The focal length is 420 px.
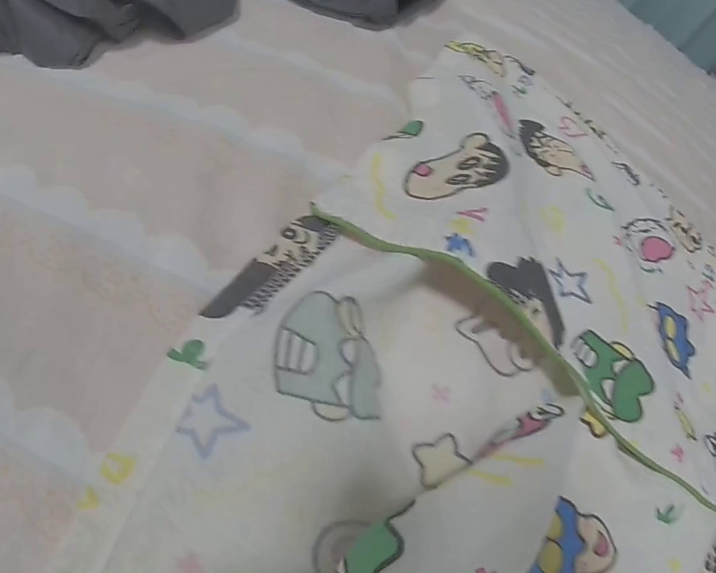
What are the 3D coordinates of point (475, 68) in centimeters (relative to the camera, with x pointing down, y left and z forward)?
(-15.0, -7.5, 27.1)

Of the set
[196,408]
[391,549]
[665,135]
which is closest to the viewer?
[391,549]

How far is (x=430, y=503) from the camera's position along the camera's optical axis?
114mm

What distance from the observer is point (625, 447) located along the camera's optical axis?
0.154 m

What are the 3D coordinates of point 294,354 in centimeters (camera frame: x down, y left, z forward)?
(2.2, 2.1, 13.7)

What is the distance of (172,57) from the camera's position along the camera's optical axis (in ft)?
0.746

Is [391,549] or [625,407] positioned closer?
[391,549]

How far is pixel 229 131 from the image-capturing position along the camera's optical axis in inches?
7.88

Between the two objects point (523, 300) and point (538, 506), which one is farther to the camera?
point (523, 300)

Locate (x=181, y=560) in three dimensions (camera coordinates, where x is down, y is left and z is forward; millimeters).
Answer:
(76, 53, 98)

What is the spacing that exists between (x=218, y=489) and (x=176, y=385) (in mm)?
37

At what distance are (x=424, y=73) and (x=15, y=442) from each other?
27.9 cm

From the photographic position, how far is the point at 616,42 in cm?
55.9

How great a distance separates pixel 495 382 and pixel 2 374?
7.13 inches

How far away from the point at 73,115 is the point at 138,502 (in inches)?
7.35

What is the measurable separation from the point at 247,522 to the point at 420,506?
2.12 inches

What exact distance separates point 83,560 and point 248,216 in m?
0.137

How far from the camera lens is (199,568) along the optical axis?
0.322ft

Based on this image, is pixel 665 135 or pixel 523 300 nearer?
pixel 523 300

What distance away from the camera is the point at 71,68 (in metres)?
0.207

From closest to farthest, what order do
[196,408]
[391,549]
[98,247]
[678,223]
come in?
[391,549], [196,408], [98,247], [678,223]

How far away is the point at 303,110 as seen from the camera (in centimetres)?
22.1

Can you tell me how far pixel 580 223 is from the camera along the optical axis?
22.6 centimetres
